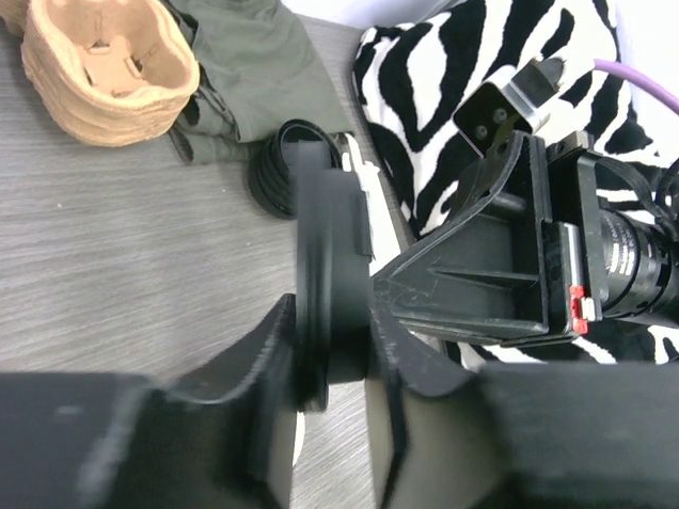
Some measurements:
1. What's the camera's distance to the surface at (425, 47) in centimeters?
~58.3 cm
2. how far away is the surface at (98, 487) from the camera in this shot
Answer in centimeters.
~2.9 cm
3. Tell me how far into the scene the surface at (308, 183) sits, measured from the camera. Answer in centimeters.
~11.4 cm
4. Under 100 cm from the camera, the surface at (309, 113)? Return a boolean.
true
5. Which is farther out, the surface at (326, 377) or the surface at (235, 141)?
the surface at (235, 141)
6. Checking: how far is the surface at (350, 242) from my camera right now in centimeters?
~11.4 cm
7. So how far is the surface at (350, 242) from the surface at (425, 47) in centimeters?
~56.1 cm
